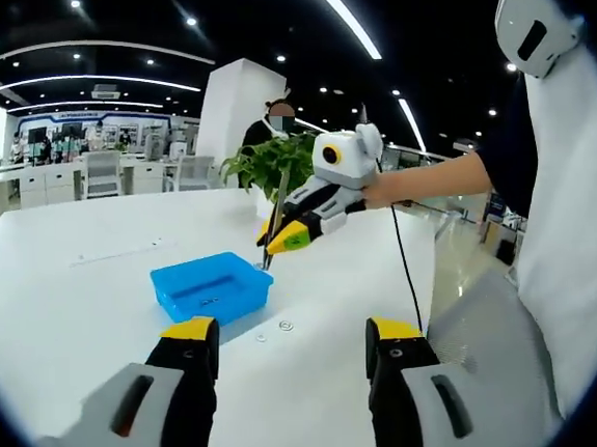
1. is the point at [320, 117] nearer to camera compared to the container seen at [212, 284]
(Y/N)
N
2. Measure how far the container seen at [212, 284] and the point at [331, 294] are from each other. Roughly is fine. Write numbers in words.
Twenty-three centimetres
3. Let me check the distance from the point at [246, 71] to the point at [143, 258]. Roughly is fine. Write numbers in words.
Three hundred fifty-five centimetres
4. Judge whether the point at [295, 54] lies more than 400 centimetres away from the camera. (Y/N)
N
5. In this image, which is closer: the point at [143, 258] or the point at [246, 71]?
The point at [143, 258]
